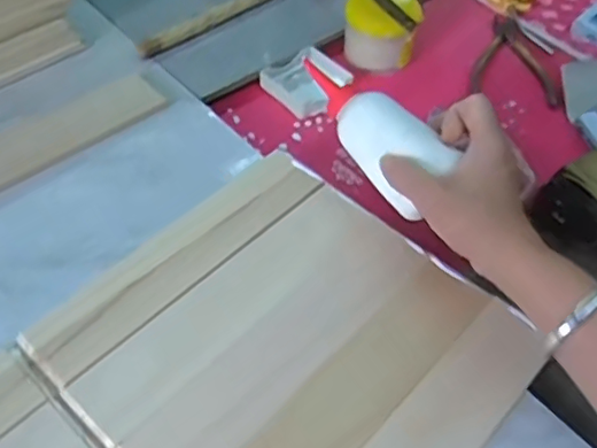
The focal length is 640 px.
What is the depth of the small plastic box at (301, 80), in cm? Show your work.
Opposite edges: (276, 66), (335, 116)
Real span ≈ 8.1 cm
Span in pixels = √((335 − 276)² + (116 − 66)²) = 77 px
Distance = focal length × real span ÷ span in pixels = 640 × 8.1 ÷ 77 = 67.3 cm
